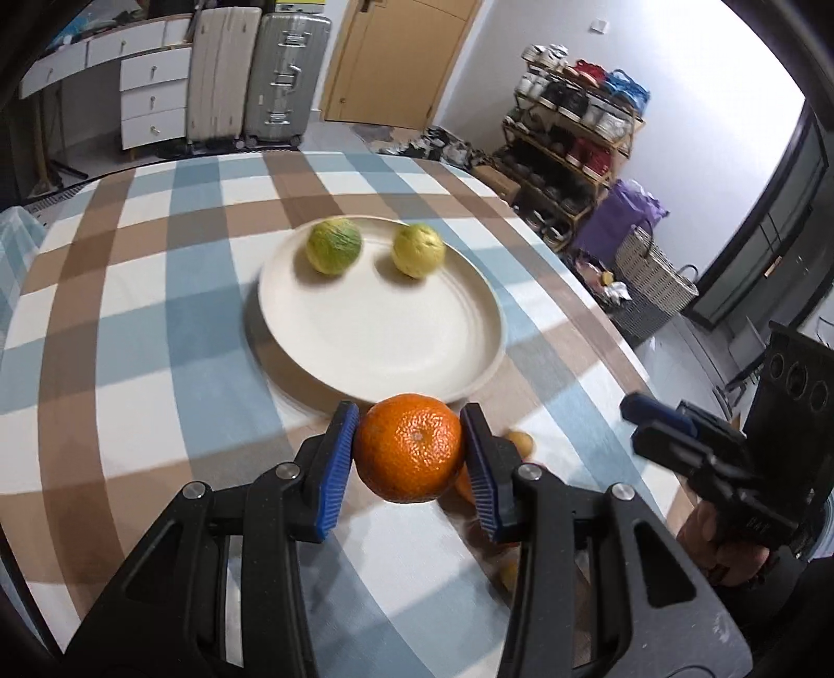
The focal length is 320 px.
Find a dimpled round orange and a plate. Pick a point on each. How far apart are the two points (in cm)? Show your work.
Dimpled round orange: pixel (406, 443), depth ≈ 9.5 cm
Plate: pixel (375, 333), depth ≈ 24.8 cm
Difference across the image ≈ 4.0 cm
Depth difference = 24.8 − 9.5 = 15.3 cm
Straight-line distance = √(difference across the image² + depth difference²) = √(4.0² + 15.3²) = 15.8 cm
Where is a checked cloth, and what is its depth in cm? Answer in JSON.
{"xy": [146, 377], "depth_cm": 16.2}
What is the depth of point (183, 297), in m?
0.211
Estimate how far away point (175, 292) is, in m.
0.211
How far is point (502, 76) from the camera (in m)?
1.669
